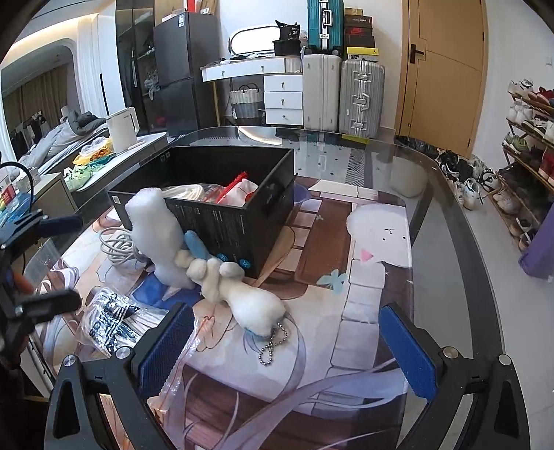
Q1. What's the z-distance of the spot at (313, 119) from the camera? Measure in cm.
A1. 173.6cm.

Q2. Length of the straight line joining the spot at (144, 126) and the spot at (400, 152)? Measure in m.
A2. That's roughly 2.990m.

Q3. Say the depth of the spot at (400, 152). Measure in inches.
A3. The depth is 17.8in.

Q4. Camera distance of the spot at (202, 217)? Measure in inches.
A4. Its depth is about 6.3in.

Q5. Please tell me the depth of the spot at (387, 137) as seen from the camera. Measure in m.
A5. Approximately 1.842m.

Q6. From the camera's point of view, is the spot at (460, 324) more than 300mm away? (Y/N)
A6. N.

